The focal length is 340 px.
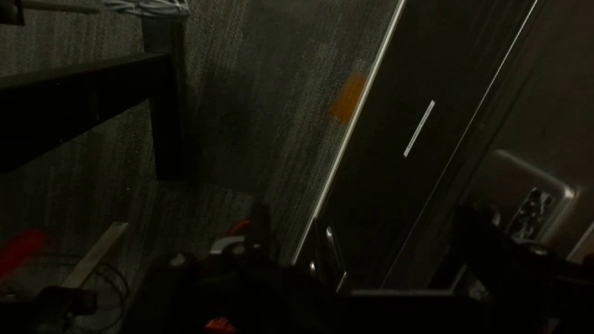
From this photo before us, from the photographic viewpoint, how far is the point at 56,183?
101.1cm

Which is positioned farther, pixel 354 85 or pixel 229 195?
pixel 229 195

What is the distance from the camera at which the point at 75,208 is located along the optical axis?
1.044 metres

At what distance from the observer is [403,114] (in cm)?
55.0

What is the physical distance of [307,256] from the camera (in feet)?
2.722

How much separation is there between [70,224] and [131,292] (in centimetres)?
30.2

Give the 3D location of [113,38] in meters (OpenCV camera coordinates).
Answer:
(-0.479, -0.337, 0.881)

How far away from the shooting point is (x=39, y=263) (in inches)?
43.38

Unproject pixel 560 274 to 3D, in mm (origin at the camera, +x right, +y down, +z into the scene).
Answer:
(83, 34, 109)

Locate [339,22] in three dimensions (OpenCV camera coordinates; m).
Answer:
(0.108, -0.385, 0.893)

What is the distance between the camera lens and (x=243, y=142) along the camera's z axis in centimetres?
99.3

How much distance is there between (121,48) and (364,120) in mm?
658

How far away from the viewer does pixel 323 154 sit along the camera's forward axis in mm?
1018

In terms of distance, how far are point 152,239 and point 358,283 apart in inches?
31.87

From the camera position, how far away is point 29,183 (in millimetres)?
1008

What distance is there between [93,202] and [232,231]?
429 mm

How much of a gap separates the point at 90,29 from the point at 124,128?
263 millimetres

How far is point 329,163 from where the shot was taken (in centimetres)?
102.9

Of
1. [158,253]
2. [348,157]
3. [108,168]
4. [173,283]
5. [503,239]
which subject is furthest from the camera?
[158,253]

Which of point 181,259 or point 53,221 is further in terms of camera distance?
point 53,221

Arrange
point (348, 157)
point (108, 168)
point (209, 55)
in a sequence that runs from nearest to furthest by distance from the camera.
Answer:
1. point (348, 157)
2. point (209, 55)
3. point (108, 168)

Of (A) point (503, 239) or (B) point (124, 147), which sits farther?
(B) point (124, 147)

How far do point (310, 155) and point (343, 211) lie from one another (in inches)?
13.79
